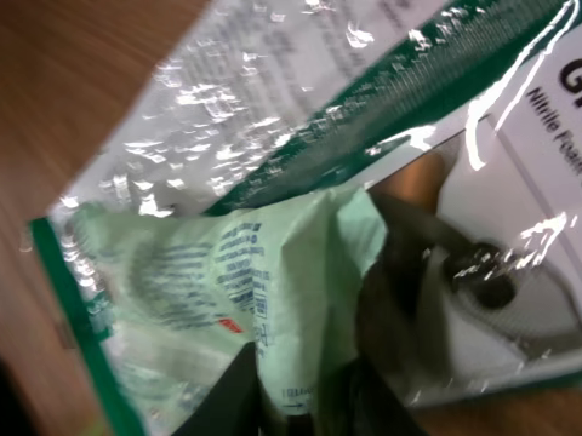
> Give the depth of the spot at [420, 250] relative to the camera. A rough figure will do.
9 cm
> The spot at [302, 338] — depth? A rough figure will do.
7 cm
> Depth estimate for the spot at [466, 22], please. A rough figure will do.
9 cm
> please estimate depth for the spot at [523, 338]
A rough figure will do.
8 cm
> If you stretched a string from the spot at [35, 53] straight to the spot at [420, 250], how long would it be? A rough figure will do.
23 cm
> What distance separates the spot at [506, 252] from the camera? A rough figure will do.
8 cm
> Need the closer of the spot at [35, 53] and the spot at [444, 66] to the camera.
the spot at [444, 66]
